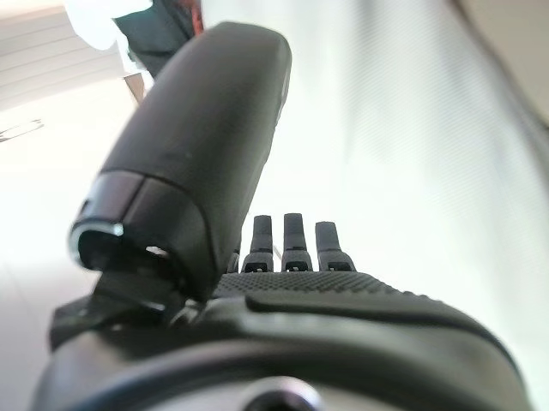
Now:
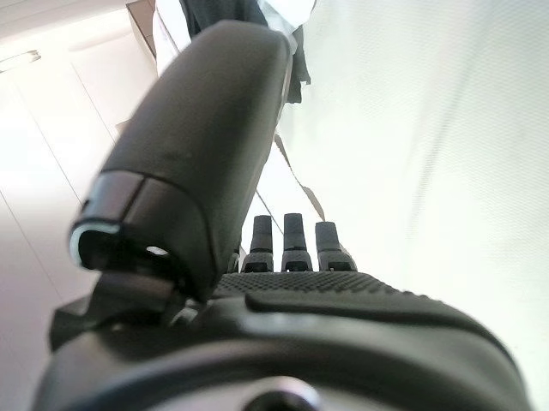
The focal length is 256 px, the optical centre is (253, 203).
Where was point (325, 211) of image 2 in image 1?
hidden
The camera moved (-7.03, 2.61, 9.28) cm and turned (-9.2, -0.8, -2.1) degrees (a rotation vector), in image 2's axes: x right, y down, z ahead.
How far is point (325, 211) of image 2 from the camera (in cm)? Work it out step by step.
Match in image 1: hidden, so can't triangulate
Depth ~ 56.1 cm
